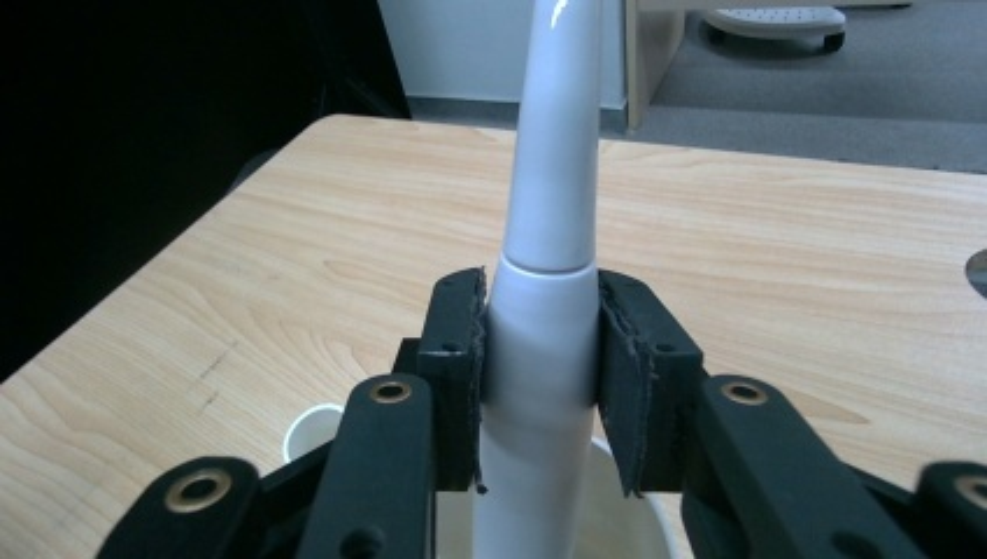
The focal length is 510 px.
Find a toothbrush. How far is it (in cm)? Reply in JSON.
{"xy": [541, 315], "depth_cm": 8.6}
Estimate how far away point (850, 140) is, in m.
1.189
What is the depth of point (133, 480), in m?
0.269
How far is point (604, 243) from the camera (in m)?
0.319
